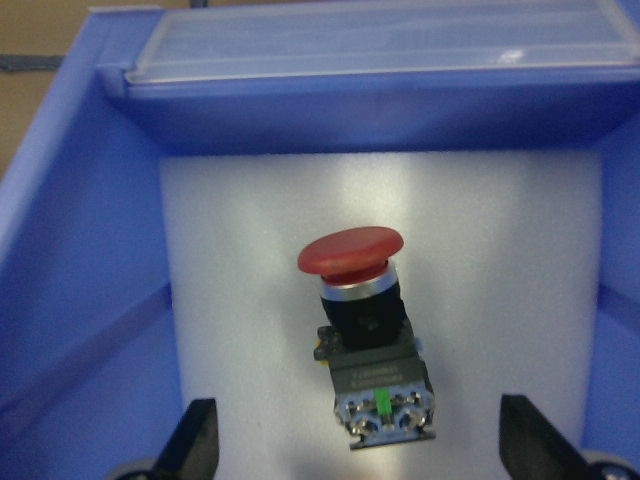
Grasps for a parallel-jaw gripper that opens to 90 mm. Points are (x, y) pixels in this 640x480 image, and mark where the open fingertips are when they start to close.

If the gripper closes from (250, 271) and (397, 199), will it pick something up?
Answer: No

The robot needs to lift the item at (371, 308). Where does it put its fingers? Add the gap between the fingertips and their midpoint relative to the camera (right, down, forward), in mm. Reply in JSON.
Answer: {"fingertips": [[293, 344], [441, 320]], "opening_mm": 64, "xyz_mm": [19, 40, 201]}

